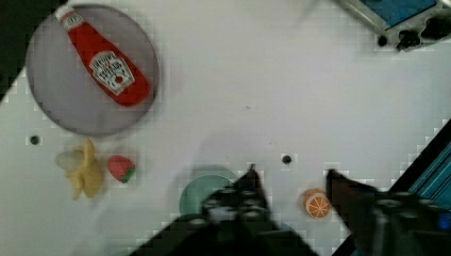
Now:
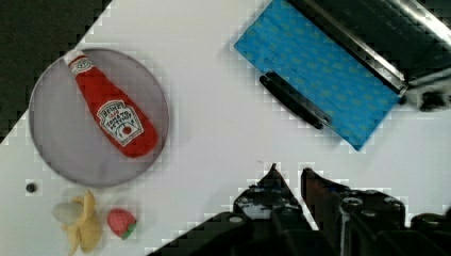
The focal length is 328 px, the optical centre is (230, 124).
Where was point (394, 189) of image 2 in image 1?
hidden
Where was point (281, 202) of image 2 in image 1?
on the gripper
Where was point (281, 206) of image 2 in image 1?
on the gripper
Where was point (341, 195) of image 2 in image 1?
on the gripper
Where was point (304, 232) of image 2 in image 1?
on the gripper
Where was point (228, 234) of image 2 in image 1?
on the gripper
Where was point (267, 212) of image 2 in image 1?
on the gripper
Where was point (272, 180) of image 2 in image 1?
on the gripper
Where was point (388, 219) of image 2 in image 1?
on the gripper
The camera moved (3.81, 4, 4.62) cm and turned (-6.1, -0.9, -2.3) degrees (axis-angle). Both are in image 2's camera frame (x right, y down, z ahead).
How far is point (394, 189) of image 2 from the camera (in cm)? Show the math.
Match in image 1: hidden, so can't triangulate
Depth ≈ 57.7 cm
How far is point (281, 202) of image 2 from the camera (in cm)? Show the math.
Match in image 1: it moves with the camera, so can't triangulate
Depth ≈ 12.4 cm
